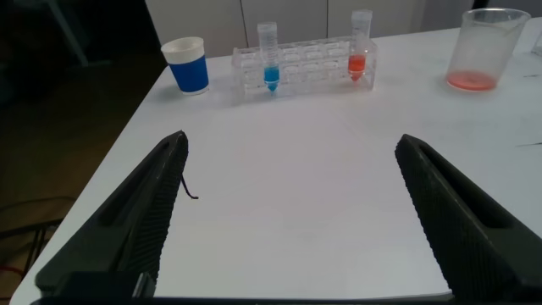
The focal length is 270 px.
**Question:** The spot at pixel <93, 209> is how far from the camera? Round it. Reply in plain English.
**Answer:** The spot at pixel <93, 209> sits 34 centimeters from the camera.

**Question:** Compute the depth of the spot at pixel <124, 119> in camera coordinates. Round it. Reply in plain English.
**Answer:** From the lens, the spot at pixel <124, 119> is about 208 centimeters away.

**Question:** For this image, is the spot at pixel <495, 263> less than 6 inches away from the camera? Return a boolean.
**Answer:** True

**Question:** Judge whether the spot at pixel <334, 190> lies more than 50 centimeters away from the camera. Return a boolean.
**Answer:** False

